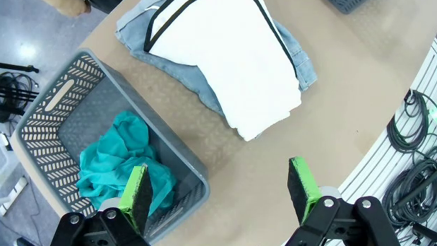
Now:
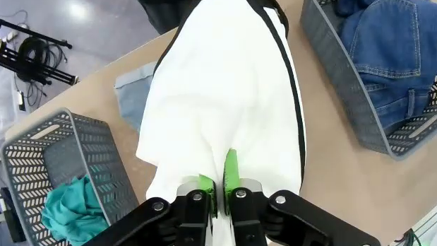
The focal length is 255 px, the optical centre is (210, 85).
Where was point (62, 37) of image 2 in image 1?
[27, 63]
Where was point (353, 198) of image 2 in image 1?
[357, 57]
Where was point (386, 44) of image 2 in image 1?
out of view
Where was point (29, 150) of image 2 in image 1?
[44, 131]
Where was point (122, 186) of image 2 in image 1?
[154, 116]
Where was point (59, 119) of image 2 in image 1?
[74, 70]
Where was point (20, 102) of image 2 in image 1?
[6, 143]
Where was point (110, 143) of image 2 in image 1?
[130, 85]
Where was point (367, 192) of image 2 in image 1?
[366, 49]
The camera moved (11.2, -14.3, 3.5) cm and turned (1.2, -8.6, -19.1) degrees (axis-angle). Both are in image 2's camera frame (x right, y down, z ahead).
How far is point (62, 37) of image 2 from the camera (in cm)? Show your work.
Match in image 1: (27, 63)
Lens distortion: too large to triangulate
Depth by eye ~ 159.8 cm
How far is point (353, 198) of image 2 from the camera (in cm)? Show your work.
Match in image 1: (357, 57)
Lens distortion: too large to triangulate
Depth by eye ~ 38.3 cm
